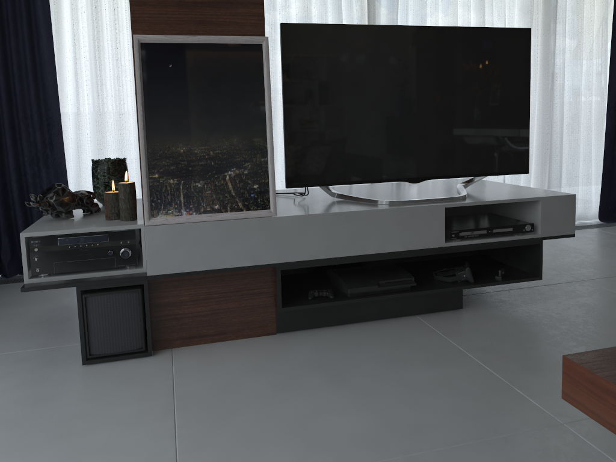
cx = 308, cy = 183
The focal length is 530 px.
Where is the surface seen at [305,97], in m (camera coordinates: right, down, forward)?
(-0.01, -0.37, 2.29)

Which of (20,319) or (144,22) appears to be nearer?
(144,22)

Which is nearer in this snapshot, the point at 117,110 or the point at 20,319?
the point at 20,319

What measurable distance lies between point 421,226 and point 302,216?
53 centimetres

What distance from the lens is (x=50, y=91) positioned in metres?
3.17

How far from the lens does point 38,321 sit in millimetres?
2443

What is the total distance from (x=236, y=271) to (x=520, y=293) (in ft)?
4.74

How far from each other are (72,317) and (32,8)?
187cm

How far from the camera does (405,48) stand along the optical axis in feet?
7.84

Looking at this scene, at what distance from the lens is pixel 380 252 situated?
223 centimetres

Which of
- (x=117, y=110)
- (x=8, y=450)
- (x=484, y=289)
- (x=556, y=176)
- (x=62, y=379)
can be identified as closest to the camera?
(x=8, y=450)

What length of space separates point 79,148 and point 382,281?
6.99ft

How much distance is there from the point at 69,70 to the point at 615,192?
166 inches

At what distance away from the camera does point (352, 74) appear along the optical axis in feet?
7.67

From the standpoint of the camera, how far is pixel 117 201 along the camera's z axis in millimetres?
2122

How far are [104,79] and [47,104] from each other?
0.37 m

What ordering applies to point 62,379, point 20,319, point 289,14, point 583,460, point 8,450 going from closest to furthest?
point 583,460 → point 8,450 → point 62,379 → point 20,319 → point 289,14

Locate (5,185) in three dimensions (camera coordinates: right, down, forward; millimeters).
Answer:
(-1815, 12, 3190)

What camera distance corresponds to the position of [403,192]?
8.85 ft

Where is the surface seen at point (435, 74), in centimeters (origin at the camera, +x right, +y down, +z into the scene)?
(59, -50, 244)

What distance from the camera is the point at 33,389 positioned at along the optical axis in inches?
70.7

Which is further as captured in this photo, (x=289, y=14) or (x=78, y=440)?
(x=289, y=14)

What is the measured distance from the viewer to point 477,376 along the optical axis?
179 centimetres
